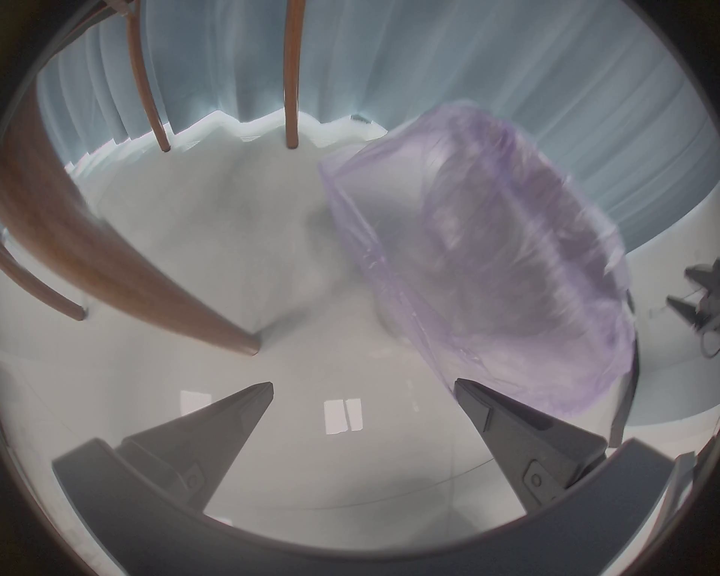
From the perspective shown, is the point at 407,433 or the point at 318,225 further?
the point at 318,225

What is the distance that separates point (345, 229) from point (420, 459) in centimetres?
39.1

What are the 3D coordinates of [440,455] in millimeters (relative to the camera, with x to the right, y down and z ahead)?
(124, 259, 231)

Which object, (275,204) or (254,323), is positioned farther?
(275,204)

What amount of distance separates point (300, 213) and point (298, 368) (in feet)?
0.831

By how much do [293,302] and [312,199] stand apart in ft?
0.656

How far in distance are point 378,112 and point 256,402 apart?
2.021ft

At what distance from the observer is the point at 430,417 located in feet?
0.826

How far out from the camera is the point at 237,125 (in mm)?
377

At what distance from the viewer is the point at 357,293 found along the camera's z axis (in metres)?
0.294

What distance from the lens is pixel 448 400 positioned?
26.8 cm

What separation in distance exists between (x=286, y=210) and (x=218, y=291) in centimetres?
17.7

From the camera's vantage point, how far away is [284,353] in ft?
0.788

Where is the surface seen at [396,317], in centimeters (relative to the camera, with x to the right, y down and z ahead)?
(5.6, 4.4, 29.5)

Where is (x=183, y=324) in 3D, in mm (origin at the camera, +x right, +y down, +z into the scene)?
(-109, 22, 93)

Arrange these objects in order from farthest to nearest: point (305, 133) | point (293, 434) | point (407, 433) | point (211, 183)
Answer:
point (305, 133)
point (211, 183)
point (407, 433)
point (293, 434)

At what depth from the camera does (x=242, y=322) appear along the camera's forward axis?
0.239 metres

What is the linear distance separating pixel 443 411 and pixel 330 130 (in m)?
0.689

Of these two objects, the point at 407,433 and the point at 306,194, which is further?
the point at 306,194

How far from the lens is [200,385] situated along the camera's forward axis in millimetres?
197

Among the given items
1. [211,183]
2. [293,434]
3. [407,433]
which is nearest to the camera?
[293,434]

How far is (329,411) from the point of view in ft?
0.747

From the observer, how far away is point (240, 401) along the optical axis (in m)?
0.065
